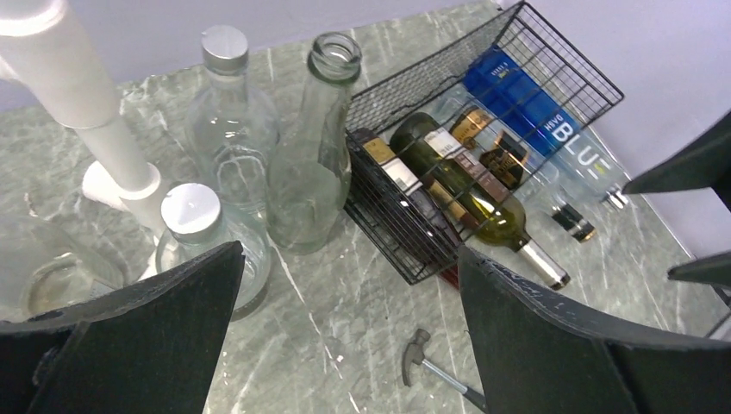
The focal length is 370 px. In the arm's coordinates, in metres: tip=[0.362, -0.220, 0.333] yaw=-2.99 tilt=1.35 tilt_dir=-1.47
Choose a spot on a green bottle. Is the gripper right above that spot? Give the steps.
Green bottle: at (485, 198)
Spot straight below the gripper: (293, 342)
Error right in the image ≈ 0.217 m
Error up in the image ≈ 0.169 m
Image right, in the arm's axes = (cos(yaw), sin(yaw)) = (cos(-2.99), sin(-2.99)) = (-0.989, -0.151)
Image up, in the arm's axes = (-sin(yaw), cos(yaw)) = (0.151, -0.989)
Move = error right × image right + error up × image up = 0.217 × (-0.989, -0.151) + 0.169 × (0.151, -0.989) = (-0.189, -0.200) m
Goal = tip + move = (0.362, -0.220) + (-0.189, -0.200) = (0.173, -0.420) m
Length of the move = √((-0.189)² + (-0.200)²) = 0.275 m
Lined up (within 0.02 m)? 0.275 ≥ 0.02, so no
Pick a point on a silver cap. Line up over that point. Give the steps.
Silver cap: at (224, 42)
Spot straight below the gripper: (293, 342)
Error right in the image ≈ -0.083 m
Error up in the image ≈ 0.176 m
Image right, in the arm's axes = (cos(yaw), sin(yaw)) = (cos(-2.99), sin(-2.99)) = (-0.989, -0.151)
Image up, in the arm's axes = (-sin(yaw), cos(yaw)) = (0.151, -0.989)
Move = error right × image right + error up × image up = -0.083 × (-0.989, -0.151) + 0.176 × (0.151, -0.989) = (0.109, -0.162) m
Goal = tip + move = (0.362, -0.220) + (0.109, -0.162) = (0.471, -0.382) m
Length of the move = √(0.109² + (-0.162)²) = 0.195 m
Lined up before the move (within 0.02 m)? 0.195 ≥ 0.02, so no
